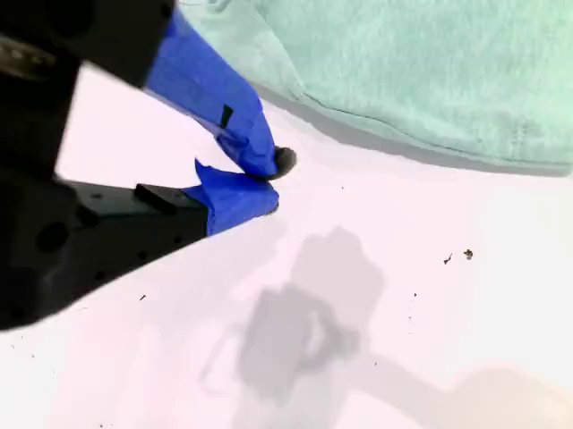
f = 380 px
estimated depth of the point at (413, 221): 15 cm
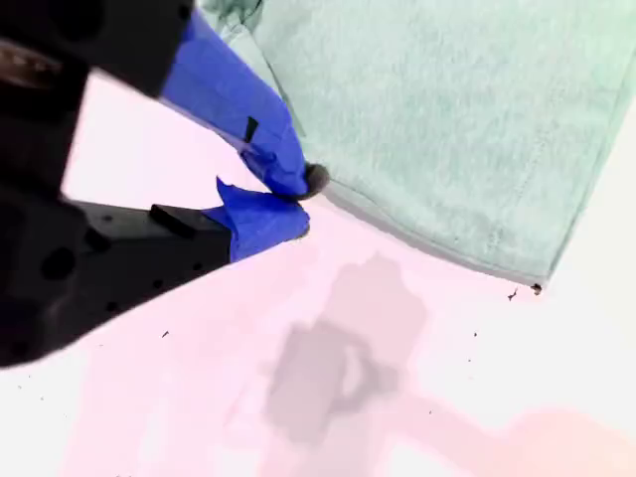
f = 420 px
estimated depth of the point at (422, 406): 15 cm
